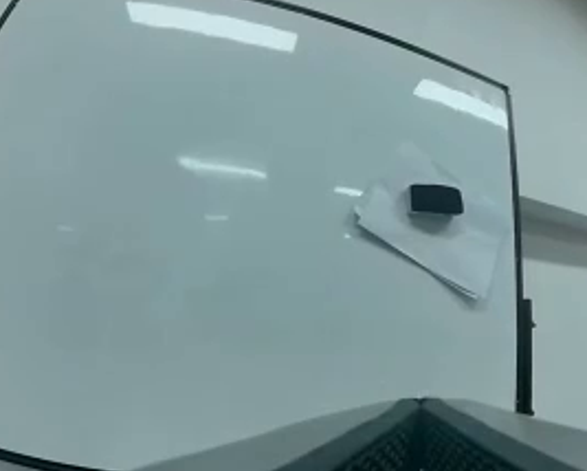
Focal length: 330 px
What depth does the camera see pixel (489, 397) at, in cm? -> 53.7
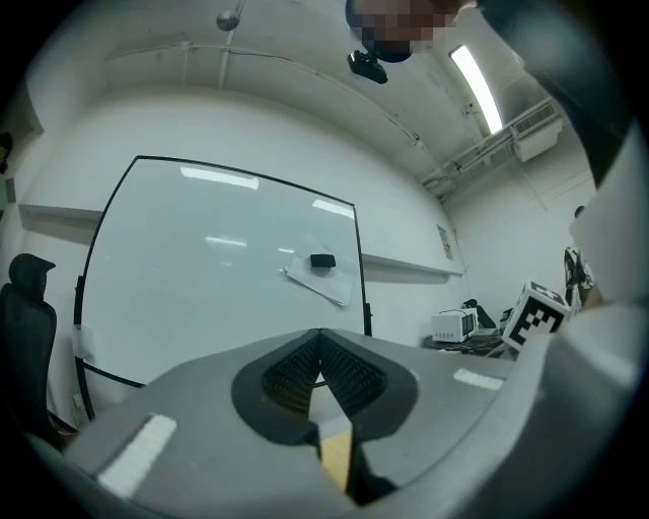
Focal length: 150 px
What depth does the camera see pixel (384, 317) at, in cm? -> 115.0
